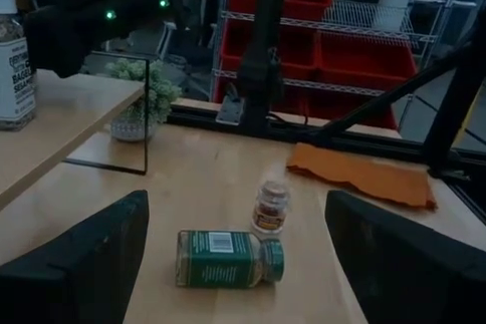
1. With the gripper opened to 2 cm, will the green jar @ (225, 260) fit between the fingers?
no
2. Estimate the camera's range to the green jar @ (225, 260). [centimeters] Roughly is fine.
31 cm
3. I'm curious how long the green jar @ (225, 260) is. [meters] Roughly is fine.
0.11 m
